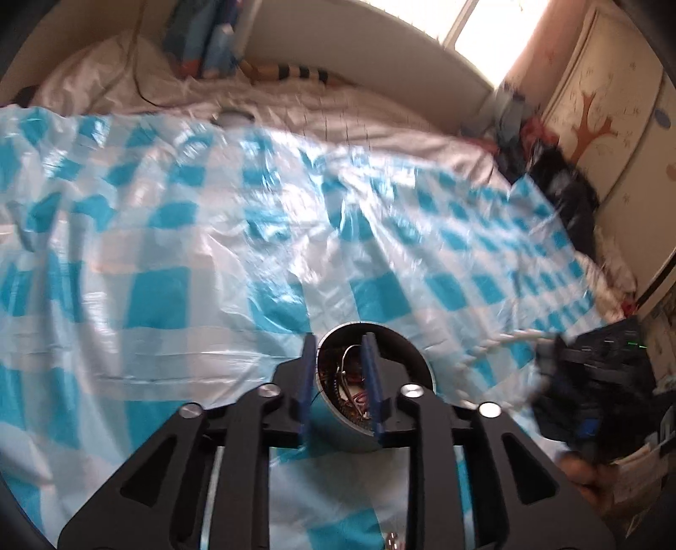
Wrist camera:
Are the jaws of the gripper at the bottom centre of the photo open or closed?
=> The gripper is open, with a clear gap between its two jaws.
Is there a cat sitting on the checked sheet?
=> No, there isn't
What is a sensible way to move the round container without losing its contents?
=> Keep it upright and grip it gently by its sides so nothing inside spills out.
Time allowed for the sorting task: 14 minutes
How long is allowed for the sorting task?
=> The sorting task is allowed 14 minutes.
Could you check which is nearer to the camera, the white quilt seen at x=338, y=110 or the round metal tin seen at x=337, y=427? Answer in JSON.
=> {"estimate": "round metal tin"}
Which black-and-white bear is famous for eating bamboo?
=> The giant panda
